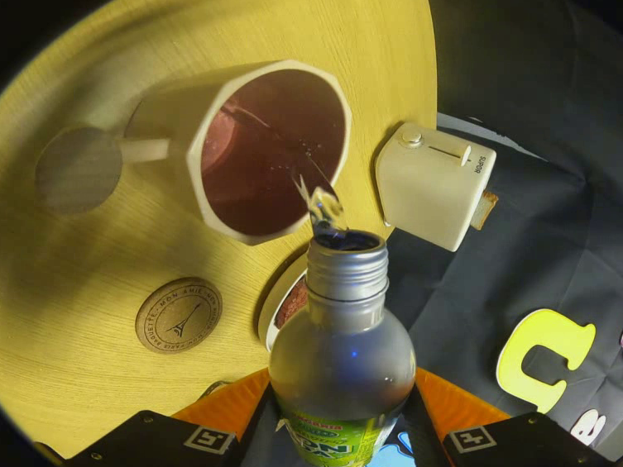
camera proximity the small round white dish at 285,303 vs the surface at 404,378 - The surface at 404,378.
camera proximity the surface at 401,188 vs the round cork coaster at 178,314 - The round cork coaster at 178,314.
camera proximity the surface at 558,148 vs the surface at 141,272 - The surface at 141,272.
